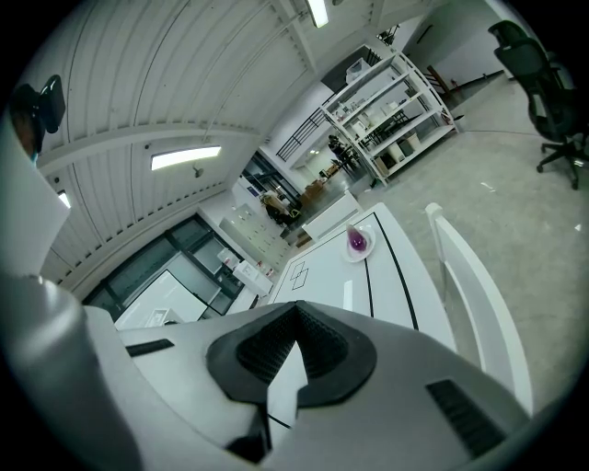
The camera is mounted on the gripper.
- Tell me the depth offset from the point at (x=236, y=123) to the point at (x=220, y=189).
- About 1.30 m further away.
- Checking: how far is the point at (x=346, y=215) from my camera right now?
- The camera is 0.76 m from the point at (x=346, y=215).
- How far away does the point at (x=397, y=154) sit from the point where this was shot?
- Close to 1.92 m.
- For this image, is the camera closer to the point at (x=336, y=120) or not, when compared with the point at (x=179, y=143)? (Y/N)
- N
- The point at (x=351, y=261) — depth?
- It's roughly 0.39 m from the lens.
